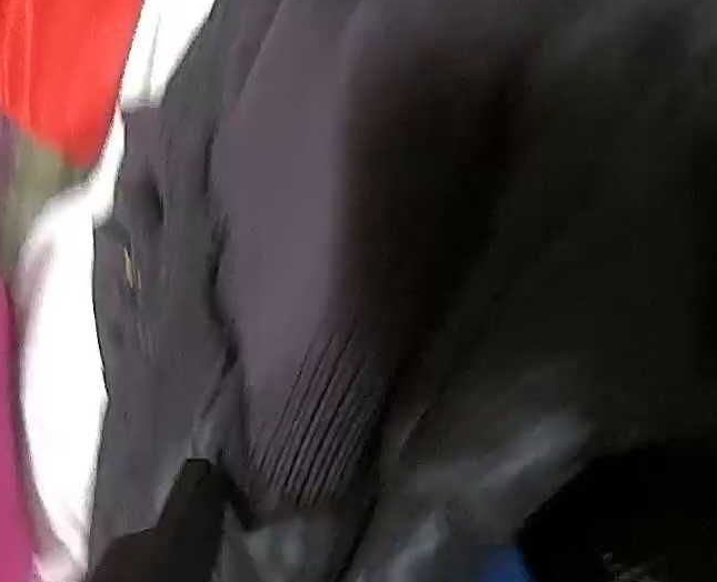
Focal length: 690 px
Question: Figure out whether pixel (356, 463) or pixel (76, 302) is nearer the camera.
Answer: Pixel (356, 463)

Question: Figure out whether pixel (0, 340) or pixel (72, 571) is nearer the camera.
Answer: Pixel (0, 340)

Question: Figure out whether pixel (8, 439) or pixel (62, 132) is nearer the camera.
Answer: Pixel (8, 439)

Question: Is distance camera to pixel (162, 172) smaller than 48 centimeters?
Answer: Yes

